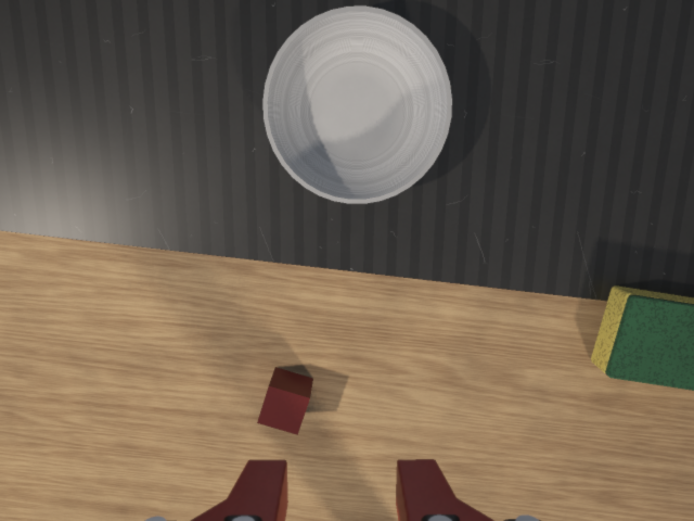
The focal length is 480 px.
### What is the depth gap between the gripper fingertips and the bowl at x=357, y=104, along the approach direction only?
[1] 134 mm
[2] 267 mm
[2]

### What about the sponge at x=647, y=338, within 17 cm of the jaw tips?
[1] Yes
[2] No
[2]

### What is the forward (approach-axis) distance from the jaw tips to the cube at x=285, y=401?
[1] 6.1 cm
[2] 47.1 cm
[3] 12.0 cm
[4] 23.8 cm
[4]

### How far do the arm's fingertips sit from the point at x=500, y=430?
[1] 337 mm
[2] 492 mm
[1]

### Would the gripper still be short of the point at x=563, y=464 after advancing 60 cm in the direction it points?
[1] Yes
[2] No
[2]

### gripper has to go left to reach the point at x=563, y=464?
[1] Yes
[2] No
[2]

